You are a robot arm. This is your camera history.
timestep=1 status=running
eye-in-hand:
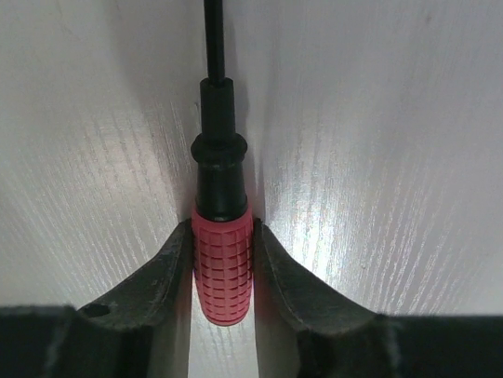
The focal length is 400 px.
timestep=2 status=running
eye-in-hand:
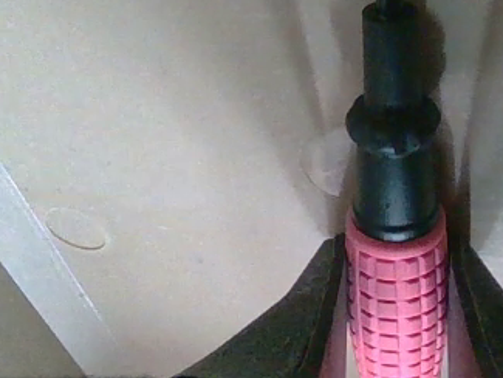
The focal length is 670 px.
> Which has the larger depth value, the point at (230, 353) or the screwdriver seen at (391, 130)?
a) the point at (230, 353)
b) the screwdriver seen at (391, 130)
b
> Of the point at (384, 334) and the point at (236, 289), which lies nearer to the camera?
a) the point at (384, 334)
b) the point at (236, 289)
a
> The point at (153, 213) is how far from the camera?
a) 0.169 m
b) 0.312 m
a
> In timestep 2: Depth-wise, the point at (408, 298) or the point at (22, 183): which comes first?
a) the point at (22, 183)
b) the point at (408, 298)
b
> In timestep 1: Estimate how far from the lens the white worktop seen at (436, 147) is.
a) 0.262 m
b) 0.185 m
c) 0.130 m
c
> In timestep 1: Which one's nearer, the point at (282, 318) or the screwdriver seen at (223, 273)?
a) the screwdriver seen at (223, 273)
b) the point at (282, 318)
b
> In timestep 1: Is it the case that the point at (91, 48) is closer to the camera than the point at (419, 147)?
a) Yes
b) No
a
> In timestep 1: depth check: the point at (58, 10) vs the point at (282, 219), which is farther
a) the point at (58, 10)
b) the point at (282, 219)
b
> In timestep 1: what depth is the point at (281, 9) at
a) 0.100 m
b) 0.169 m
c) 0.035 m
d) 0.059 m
a
